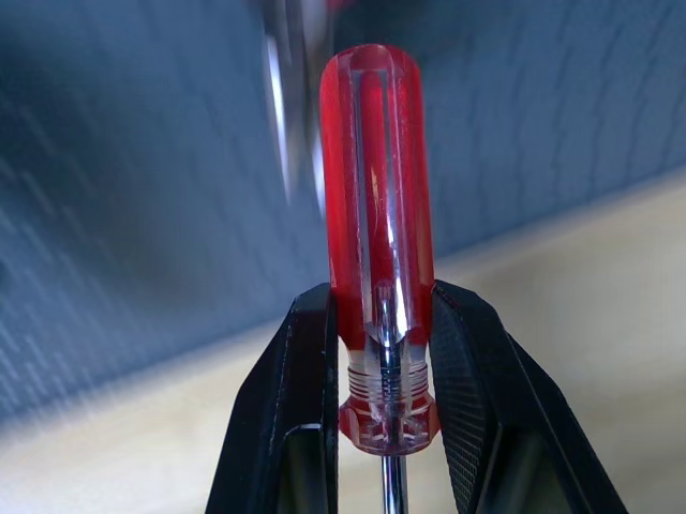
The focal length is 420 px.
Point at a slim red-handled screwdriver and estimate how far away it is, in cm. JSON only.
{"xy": [372, 112], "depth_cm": 8.9}
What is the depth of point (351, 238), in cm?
9.2
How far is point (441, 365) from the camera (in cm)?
8.7
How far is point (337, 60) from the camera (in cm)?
9.2
